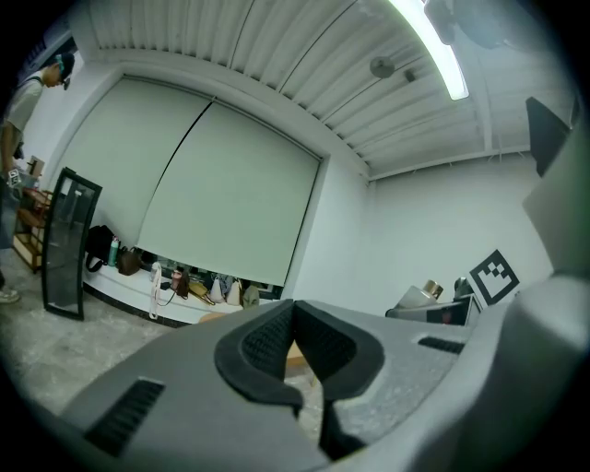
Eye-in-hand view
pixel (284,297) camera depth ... 169 centimetres.
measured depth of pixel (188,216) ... 121 centimetres.
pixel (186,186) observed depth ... 119 centimetres.
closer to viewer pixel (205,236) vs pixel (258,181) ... Pixel (205,236).
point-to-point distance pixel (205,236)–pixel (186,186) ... 56 centimetres.
